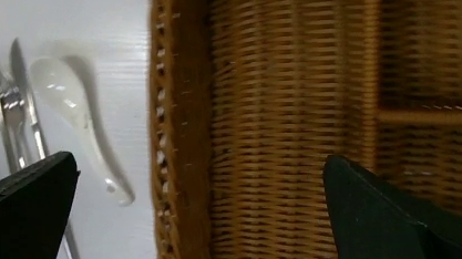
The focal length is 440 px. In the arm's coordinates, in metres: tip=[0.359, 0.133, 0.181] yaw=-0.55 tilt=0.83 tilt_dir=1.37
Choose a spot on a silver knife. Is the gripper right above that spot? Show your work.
Silver knife: pixel (19, 71)
Where the gripper would land: (288, 112)
Offset right in the image ~ -0.235 m
Offset up in the image ~ 0.025 m
Image right, in the arm's axes = (cos(yaw), sin(yaw)) = (cos(-0.55), sin(-0.55)) = (0.853, -0.523)
Image up, in the arm's axes = (-sin(yaw), cos(yaw)) = (0.523, 0.853)
Move = offset right * image right + offset up * image up = -0.235 * (0.853, -0.523) + 0.025 * (0.523, 0.853) = (-0.187, 0.144) m
Target = tip + move = (0.359, 0.133) + (-0.187, 0.144) = (0.172, 0.277) m
Length of the move = sqrt((-0.187)**2 + 0.144**2) = 0.236 m
Lined up (within 0.02 m)? 0.236 >= 0.02, so no
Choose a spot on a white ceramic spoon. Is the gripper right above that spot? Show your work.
White ceramic spoon: pixel (58, 85)
Where the gripper would land: (288, 112)
Offset right in the image ~ -0.186 m
Offset up in the image ~ 0.014 m
Image right, in the arm's axes = (cos(yaw), sin(yaw)) = (cos(-0.55), sin(-0.55)) = (0.853, -0.523)
Image up, in the arm's axes = (-sin(yaw), cos(yaw)) = (0.523, 0.853)
Move = offset right * image right + offset up * image up = -0.186 * (0.853, -0.523) + 0.014 * (0.523, 0.853) = (-0.151, 0.109) m
Target = tip + move = (0.359, 0.133) + (-0.151, 0.109) = (0.208, 0.242) m
Length of the move = sqrt((-0.151)**2 + 0.109**2) = 0.186 m
Lined up (within 0.02 m)? 0.186 >= 0.02, so no
